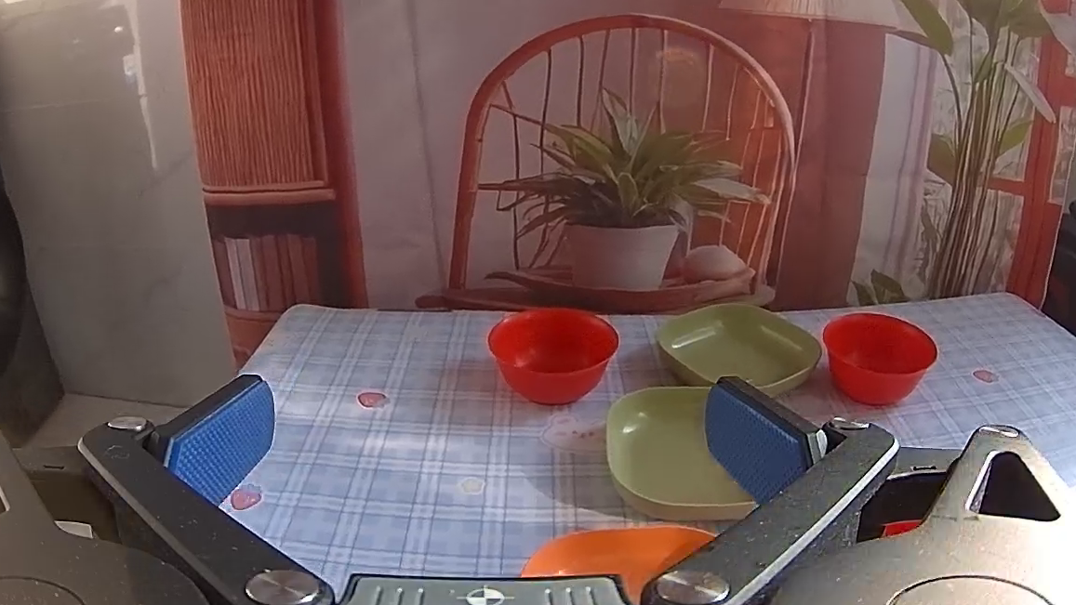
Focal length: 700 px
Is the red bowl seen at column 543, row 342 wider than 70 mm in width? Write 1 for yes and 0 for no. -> 1
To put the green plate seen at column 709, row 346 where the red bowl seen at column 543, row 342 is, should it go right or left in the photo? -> Left.
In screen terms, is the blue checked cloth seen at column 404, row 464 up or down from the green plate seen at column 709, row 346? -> Down.
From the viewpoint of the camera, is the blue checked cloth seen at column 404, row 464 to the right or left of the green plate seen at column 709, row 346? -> Left.
